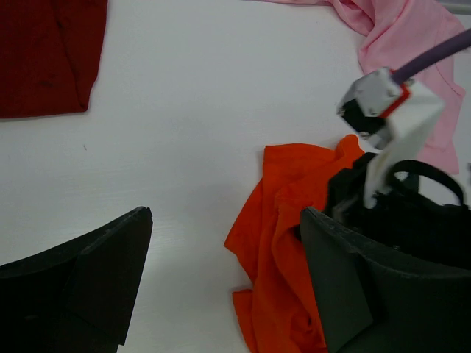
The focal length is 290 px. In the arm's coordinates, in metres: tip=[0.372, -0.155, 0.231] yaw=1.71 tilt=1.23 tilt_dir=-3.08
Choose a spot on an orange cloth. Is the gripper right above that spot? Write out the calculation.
Orange cloth: at (277, 312)
Going straight down, the gripper lands at: (195, 250)
Gap right in the image ≈ 0.092 m
Gap up in the image ≈ -0.070 m
Image right, in the arm's axes = (cos(yaw), sin(yaw)) = (cos(1.71), sin(1.71)) = (-0.139, 0.990)
Image up, in the arm's axes = (-sin(yaw), cos(yaw)) = (-0.990, -0.139)
Move = gap right × image right + gap up × image up = 0.092 × (-0.139, 0.990) + (-0.070) × (-0.990, -0.139) = (0.057, 0.101) m
Target = tip + move = (0.372, -0.155) + (0.057, 0.101) = (0.429, -0.054) m
Distance to move = √(0.057² + 0.101²) = 0.116 m
Lined up (within 0.02 m)? 0.116 ≥ 0.02, so no
